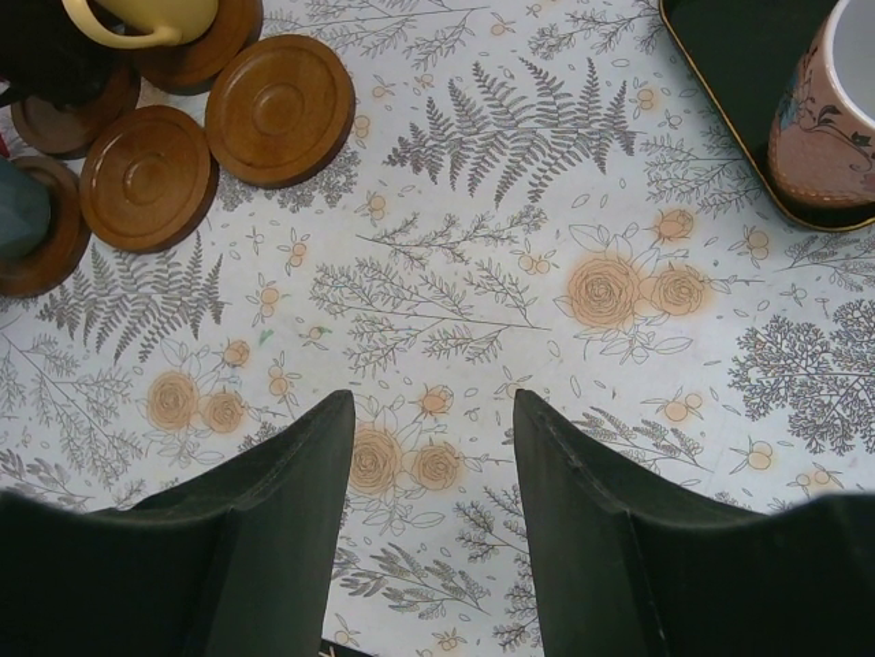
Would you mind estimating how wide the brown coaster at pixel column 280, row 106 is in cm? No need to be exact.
Around 11 centimeters

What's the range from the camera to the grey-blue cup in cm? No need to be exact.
Around 37 centimeters

